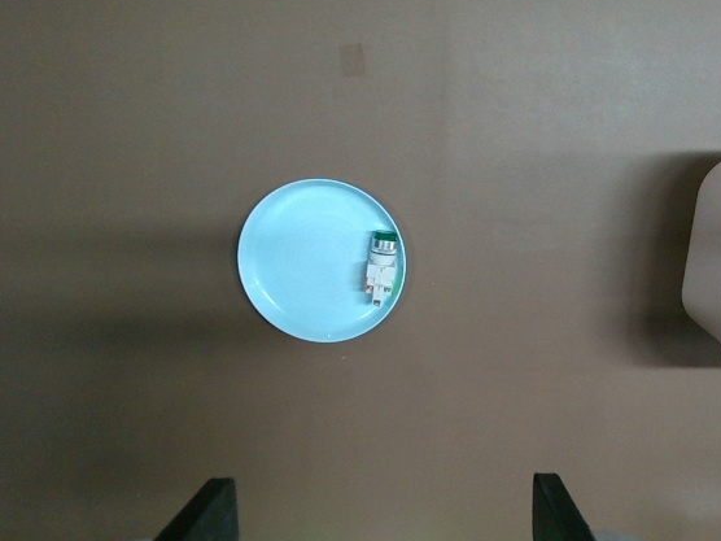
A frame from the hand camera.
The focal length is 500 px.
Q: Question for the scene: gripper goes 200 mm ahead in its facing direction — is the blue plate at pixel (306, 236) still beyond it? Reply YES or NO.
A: YES
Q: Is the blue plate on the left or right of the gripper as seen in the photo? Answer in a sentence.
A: With the gripper as reference, the blue plate sits to the left.
